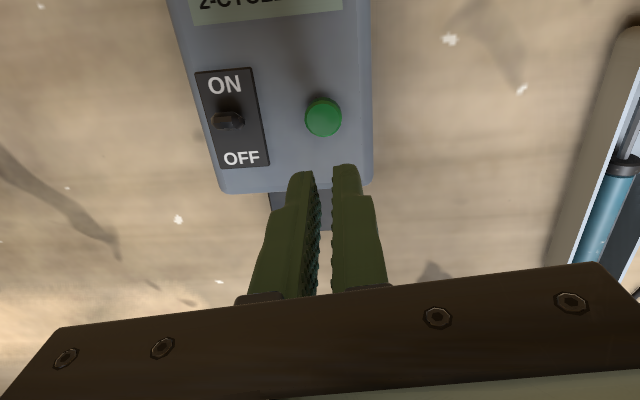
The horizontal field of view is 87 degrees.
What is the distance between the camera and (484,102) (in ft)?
0.805

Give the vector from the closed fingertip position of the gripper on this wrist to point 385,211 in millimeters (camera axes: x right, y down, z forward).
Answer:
(55, 16, 146)

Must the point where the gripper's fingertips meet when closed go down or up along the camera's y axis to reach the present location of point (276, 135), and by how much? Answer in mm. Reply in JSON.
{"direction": "up", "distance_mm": 35}

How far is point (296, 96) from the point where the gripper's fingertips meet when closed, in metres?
0.075

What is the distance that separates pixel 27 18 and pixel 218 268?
24.3 centimetres

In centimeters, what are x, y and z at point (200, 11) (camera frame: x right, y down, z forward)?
(-6.3, -9.9, 17.9)

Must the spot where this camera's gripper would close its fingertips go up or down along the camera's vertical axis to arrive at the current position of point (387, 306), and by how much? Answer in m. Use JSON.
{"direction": "down", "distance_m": 0.025}

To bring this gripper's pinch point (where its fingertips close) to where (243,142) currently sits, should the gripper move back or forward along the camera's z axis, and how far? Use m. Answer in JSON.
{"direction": "forward", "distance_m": 0.061}

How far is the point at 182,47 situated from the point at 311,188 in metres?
0.121

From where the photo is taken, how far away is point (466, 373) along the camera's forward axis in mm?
48

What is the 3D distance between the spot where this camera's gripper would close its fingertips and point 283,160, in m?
0.077

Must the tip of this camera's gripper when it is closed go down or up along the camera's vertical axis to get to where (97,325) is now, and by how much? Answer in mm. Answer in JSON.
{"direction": "down", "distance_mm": 33}

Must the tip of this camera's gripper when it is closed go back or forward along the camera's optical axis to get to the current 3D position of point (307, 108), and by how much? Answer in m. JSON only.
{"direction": "forward", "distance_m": 0.041}

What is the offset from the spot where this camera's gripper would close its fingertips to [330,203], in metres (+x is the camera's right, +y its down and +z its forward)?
(0.006, 0.009, 0.127)

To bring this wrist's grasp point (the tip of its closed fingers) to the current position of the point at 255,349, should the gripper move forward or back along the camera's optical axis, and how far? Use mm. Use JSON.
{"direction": "back", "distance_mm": 93}

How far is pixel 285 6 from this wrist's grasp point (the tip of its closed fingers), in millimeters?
99

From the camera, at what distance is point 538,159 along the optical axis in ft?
0.873

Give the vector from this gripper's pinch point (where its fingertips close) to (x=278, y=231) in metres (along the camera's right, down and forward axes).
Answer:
(-0.017, 0.016, -0.041)

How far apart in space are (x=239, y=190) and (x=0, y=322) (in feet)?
1.310

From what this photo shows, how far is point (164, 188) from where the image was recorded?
29.7 centimetres
